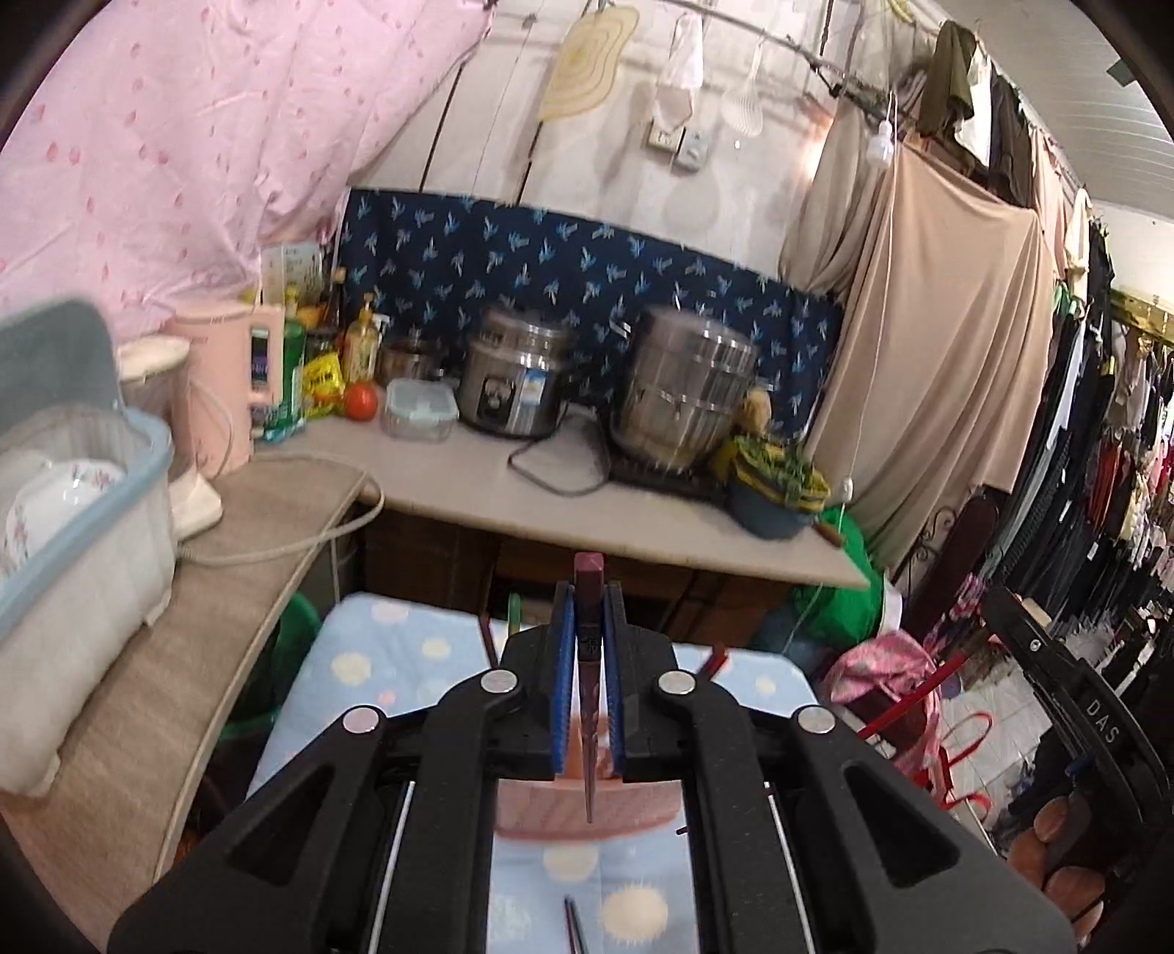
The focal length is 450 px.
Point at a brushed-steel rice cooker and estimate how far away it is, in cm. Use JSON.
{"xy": [511, 392], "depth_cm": 92.0}
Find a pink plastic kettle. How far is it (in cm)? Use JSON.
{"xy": [234, 365], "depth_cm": 48.5}
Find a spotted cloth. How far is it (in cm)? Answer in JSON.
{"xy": [389, 654], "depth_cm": 46.4}
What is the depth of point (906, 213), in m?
0.888
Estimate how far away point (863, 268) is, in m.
1.007
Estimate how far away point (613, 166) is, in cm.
104.9
